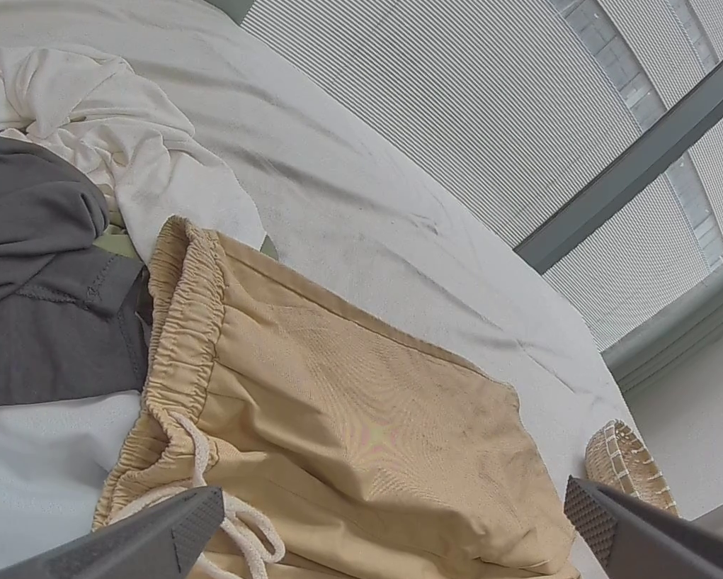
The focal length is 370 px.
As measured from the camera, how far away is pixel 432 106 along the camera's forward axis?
3.697 feet

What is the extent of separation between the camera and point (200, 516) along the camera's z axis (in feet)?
0.254

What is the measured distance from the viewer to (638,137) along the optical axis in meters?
1.138

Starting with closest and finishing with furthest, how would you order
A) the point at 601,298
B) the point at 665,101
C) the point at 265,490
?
1. the point at 265,490
2. the point at 665,101
3. the point at 601,298

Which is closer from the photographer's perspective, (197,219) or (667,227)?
(197,219)

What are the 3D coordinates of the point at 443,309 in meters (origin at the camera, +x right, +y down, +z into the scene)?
(0.117, 0.028, 0.514)

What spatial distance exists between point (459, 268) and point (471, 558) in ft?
1.706

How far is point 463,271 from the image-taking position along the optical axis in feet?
2.233

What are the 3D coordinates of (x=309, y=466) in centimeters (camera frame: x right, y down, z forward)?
(-3.0, 9.8, 18.9)

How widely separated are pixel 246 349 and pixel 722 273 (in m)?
1.969

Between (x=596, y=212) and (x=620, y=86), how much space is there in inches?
18.88

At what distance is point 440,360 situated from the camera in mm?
423

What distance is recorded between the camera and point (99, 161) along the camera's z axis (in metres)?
0.224

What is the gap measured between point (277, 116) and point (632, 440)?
2.849 feet

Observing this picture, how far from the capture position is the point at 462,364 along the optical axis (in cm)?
44.4

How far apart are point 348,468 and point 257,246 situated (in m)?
0.202

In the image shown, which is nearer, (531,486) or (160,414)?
(160,414)

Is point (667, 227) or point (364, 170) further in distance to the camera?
point (667, 227)

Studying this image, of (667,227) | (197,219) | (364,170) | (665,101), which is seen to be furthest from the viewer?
(667,227)

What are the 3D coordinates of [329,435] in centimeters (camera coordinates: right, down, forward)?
(-1.8, 8.0, 19.2)

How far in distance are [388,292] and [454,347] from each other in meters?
0.115

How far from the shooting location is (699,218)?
120.5 cm

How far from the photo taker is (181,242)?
0.226 metres
